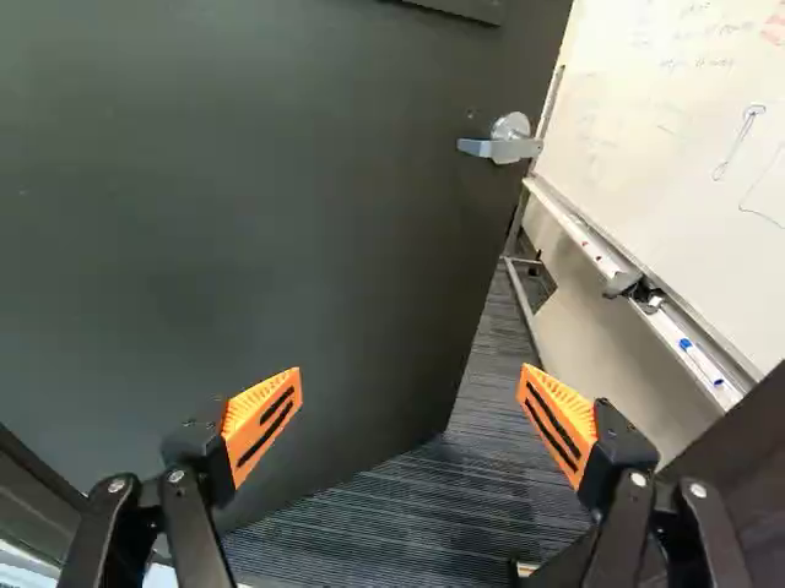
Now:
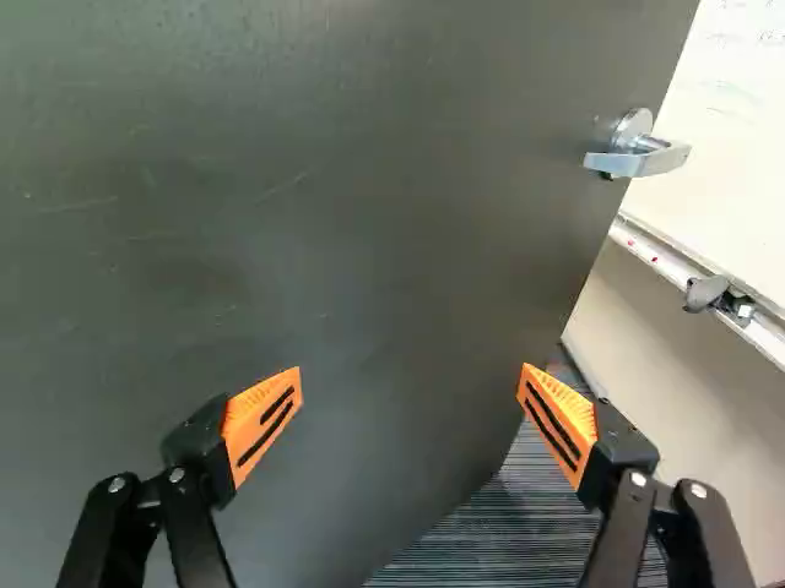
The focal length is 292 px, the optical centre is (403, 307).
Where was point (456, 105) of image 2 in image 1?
[353, 95]
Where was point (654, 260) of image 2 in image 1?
[598, 258]
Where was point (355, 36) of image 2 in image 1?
[281, 51]
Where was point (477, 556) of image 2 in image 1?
[413, 496]
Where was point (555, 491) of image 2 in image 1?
[493, 457]
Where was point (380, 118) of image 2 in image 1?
[300, 97]
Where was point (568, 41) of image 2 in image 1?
[438, 60]
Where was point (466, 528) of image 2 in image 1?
[405, 473]
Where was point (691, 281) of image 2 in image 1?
[616, 274]
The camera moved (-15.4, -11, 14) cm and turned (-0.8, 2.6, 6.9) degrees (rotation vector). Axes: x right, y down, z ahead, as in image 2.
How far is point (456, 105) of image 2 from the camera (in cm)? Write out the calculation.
Same point in image 1: (353, 95)
Lens distortion: small
Corrected for the turn = (353, 95) rotated by (0.8, -2.6, -6.9) degrees = (313, 95)
Shift in x = 313 − 456 = -143 px
Pixels from centre = 313 − 403 = -90 px
Depth = (focal length × move right − pixels from centre × move ahead) ÷ shift = (292 × (-15.4) − (-90) × 14) ÷ (-143) = (-4496.8 − (-1260)) ÷ (-143) = -3236.8 ÷ (-143) = 22.6 cm
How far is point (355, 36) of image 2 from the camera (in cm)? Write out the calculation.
Same point in image 1: (281, 51)
Lens distortion: small
Corrected for the turn = (281, 51) rotated by (0.8, -2.6, -6.9) degrees = (232, 56)
Shift in x = 232 − 355 = -123 px
Pixels from centre = 232 − 403 = -171 px
Depth = (focal length × move right − pixels from centre × move ahead) ÷ shift = (292 × (-15.4) − (-171) × 14) ÷ (-123) = (-4496.8 − (-2394)) ÷ (-123) = -2102.8 ÷ (-123) = 17.1 cm
